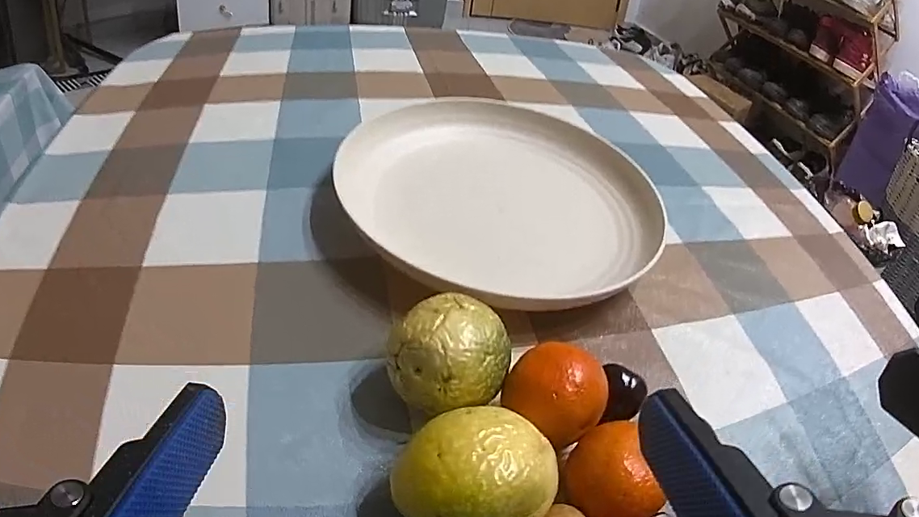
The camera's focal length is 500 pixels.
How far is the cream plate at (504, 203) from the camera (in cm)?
34.0
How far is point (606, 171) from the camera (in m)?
0.382
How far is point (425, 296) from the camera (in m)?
0.285
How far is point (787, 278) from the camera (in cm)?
33.6
